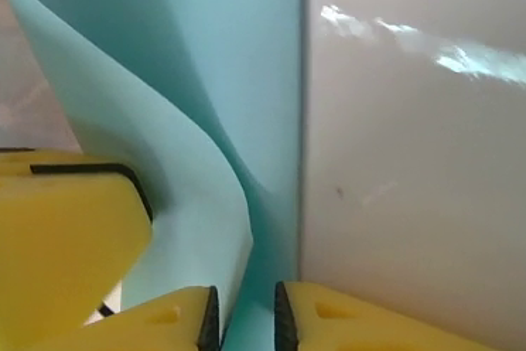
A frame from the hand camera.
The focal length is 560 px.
Q: What tool-frame translation puts the tip on the paper @ (193, 17) in centimeters?
A: 1.0 left, 4.0 up and 3.7 forward
